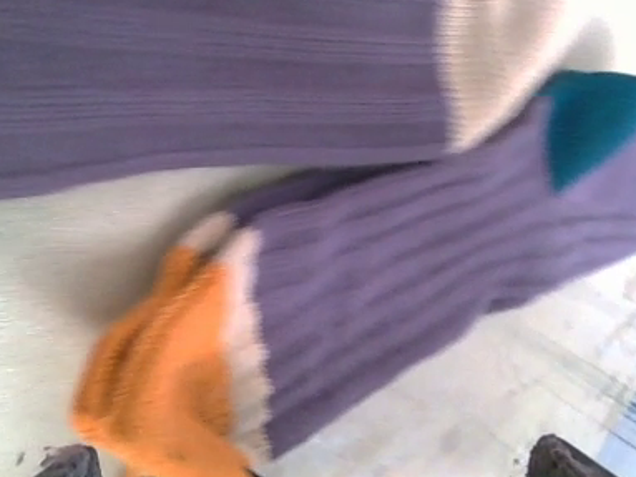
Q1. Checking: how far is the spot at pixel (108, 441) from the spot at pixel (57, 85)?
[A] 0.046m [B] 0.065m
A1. [B]

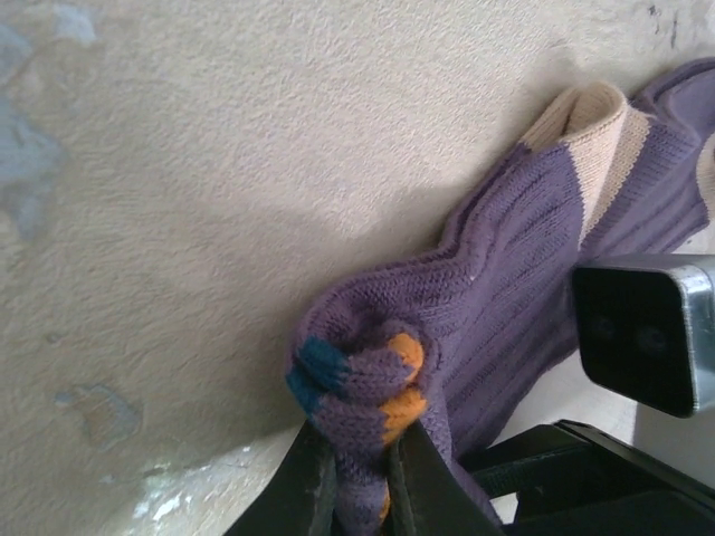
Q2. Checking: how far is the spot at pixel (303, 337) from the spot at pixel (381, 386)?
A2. 0.017m

